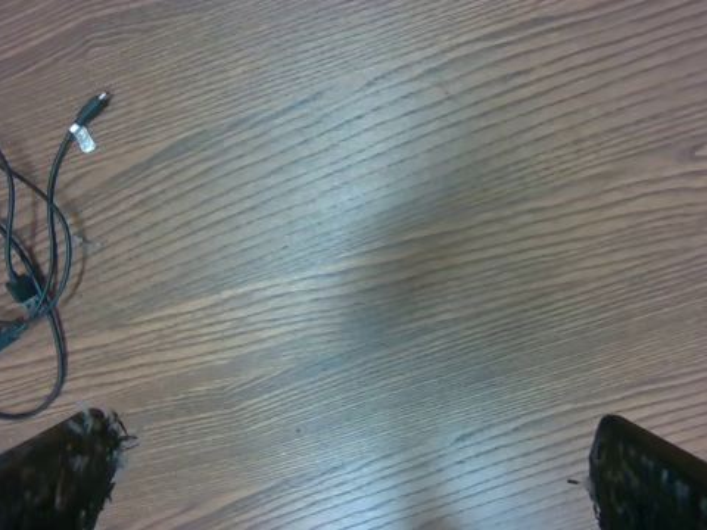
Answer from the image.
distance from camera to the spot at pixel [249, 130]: 35.5 centimetres
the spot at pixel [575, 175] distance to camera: 34.6 centimetres
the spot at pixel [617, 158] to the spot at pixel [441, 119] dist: 13.2 centimetres
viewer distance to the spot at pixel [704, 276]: 35.1 centimetres
